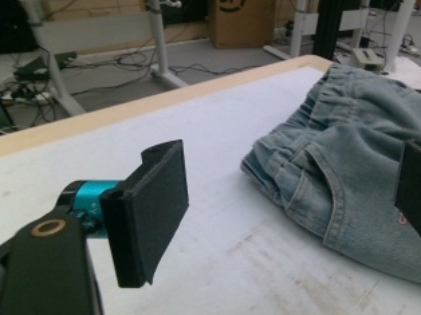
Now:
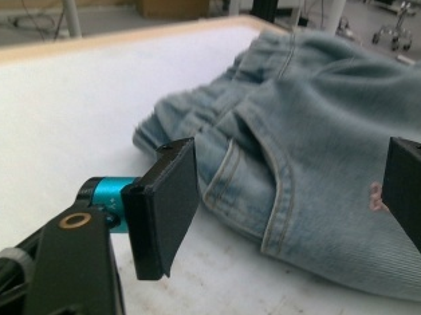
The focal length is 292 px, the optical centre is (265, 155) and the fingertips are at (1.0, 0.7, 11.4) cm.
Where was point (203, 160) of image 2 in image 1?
[283, 185]
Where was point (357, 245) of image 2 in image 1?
[386, 248]
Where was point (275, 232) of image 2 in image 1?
[331, 235]
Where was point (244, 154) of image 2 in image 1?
[314, 178]
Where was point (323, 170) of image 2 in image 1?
[367, 194]
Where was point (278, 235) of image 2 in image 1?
[333, 237]
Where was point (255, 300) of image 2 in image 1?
[320, 268]
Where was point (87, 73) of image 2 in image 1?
[202, 117]
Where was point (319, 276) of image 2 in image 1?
[361, 263]
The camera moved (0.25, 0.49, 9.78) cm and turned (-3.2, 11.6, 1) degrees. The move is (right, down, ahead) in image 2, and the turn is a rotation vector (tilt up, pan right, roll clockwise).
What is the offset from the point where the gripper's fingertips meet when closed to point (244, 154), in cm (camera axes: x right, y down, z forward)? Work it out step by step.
Match in image 1: (314, 178)
Lens distortion: small, but the shift is too small to rely on once the turn is undone
Depth by eye ≈ 17.7 cm
Right of the camera = (x − centre x) × depth ÷ focal length = (244 − 265) × 17.7 ÷ 292 = -1.3 cm
Down from the camera = (y − centre y) × depth ÷ focal length = (154 − 155) × 17.7 ÷ 292 = -0.1 cm
Offset = (right, down, depth) − fingertips = (-1.3, -0.1, 17.7) − (1.0, 0.7, 11.4) = (-2.3, -0.8, 6.3) cm
Between the fingers? no
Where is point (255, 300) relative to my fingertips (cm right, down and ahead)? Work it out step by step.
Match in image 1: (320, 268)
Lens distortion: small
With the camera's turn undone = (320, 268) rotated by (3.2, -11.6, -1) degrees = (261, 247)
Disparity in y = 247 − 300 = -53 px
Pixels from centre = 247 − 155 = 92 px
Depth = (focal length × move down − pixels from centre × move ahead) ÷ disparity = (292 × 0.49 − 92 × 9.78) ÷ (-53) = (143.08 − 899.76) ÷ (-53) = -756.68 ÷ (-53) = 14.3 cm
Right of the camera = (x − centre x) × depth ÷ focal length = (255 − 265) × 14.3 ÷ 292 = -0.5 cm
Down from the camera = (y − centre y) × depth ÷ focal length = (300 − 155) × 14.3 ÷ 292 = 7.1 cm
Offset = (right, down, depth) − fingertips = (-0.5, 7.1, 14.3) − (1.0, 0.7, 11.4) = (-1.5, 6.4, 2.9) cm
Between the fingers? no
